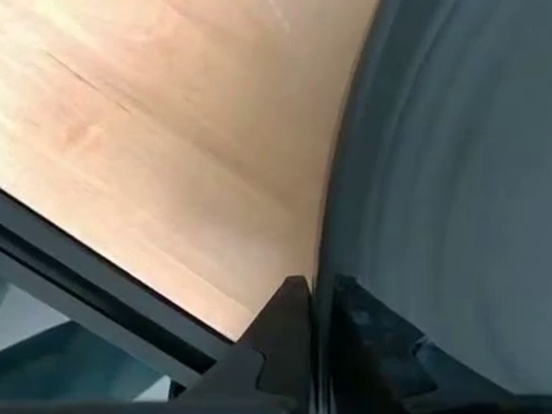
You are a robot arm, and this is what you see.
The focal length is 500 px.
The estimated distance from the surface at (546, 151) to the surface at (176, 271) is 92 millimeters.
Out of the surface at (176, 271) and the surface at (342, 336), the one further from the camera is the surface at (176, 271).
Depth comparison of the surface at (400, 337) and the surface at (534, 217): the farther is the surface at (534, 217).
The estimated depth of the surface at (440, 128) from the camera is 110 millimeters.
